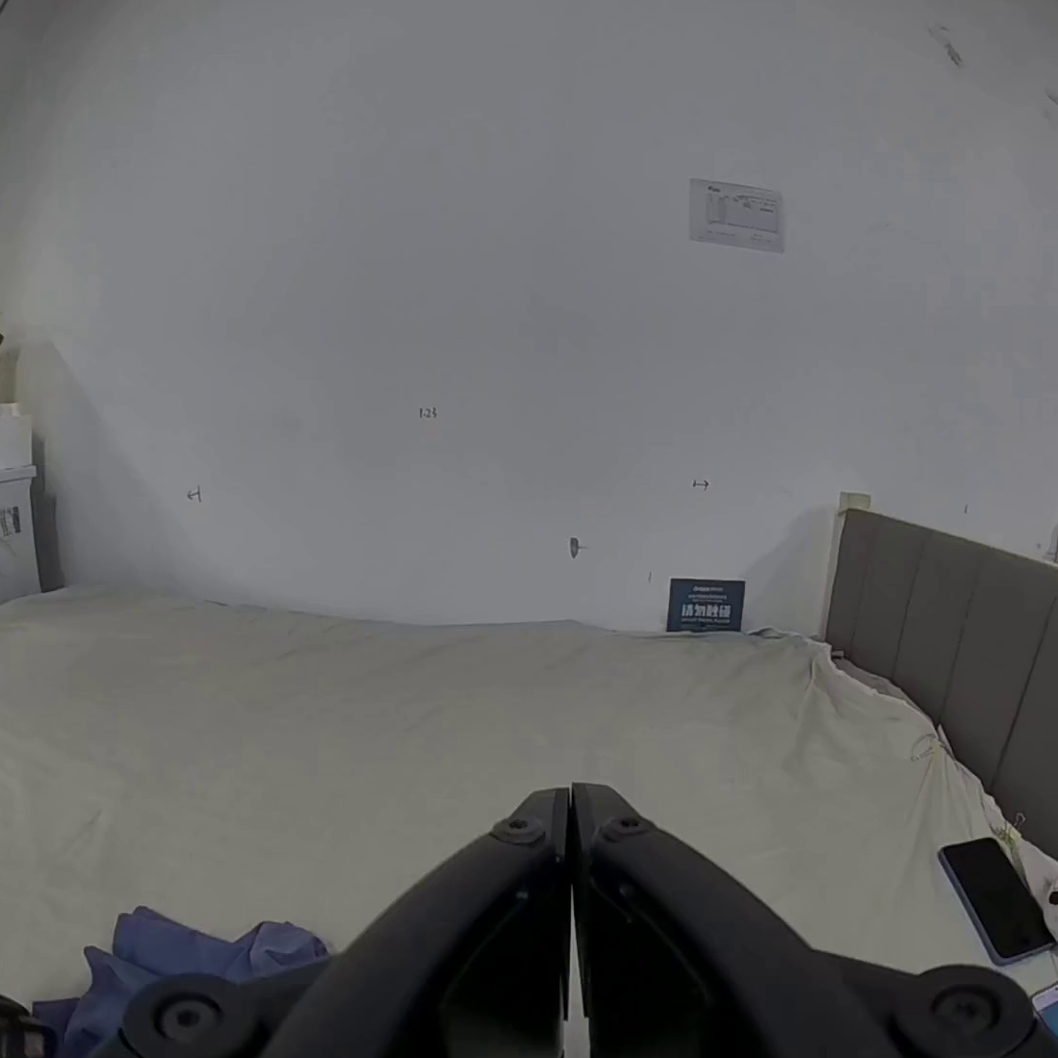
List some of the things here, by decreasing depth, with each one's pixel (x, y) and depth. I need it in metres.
- dark blue sign: [694, 606], 1.231 m
- white paper notice: [743, 216], 1.060 m

